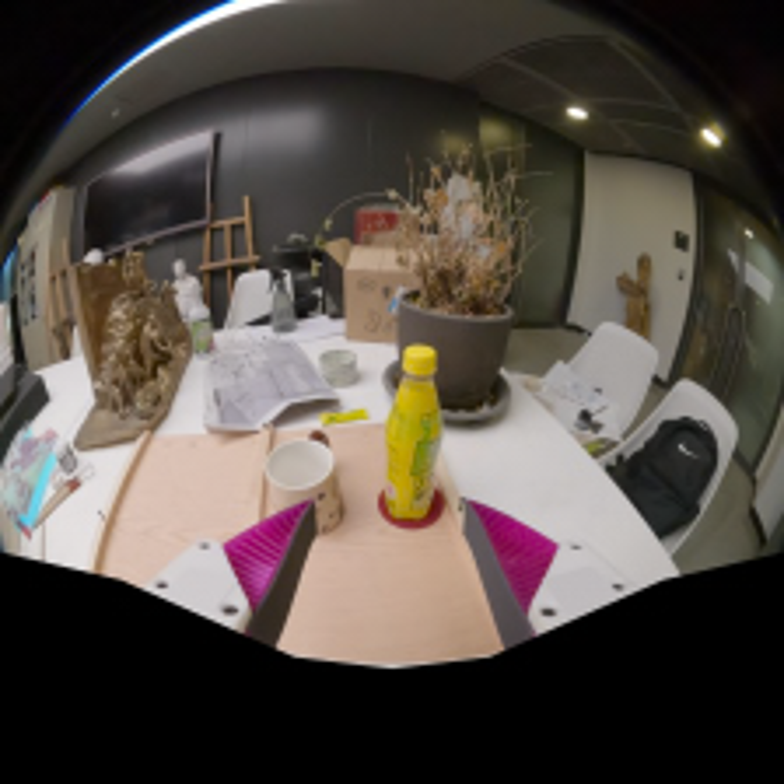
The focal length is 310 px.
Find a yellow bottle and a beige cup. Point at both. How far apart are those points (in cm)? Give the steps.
Yellow bottle: pixel (414, 421), depth ~ 30.1 cm
Beige cup: pixel (302, 470), depth ~ 38.4 cm
Gap across the image ~ 15.9 cm
Depth gap = 38.4 - 30.1 = 8.3 cm
Straight-line distance = sqrt(gap across the image**2 + depth gap**2) = sqrt(15.9**2 + 8.3**2) = 17.9 cm
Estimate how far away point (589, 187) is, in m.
2.64
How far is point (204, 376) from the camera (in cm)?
67.8
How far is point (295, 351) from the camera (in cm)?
78.9
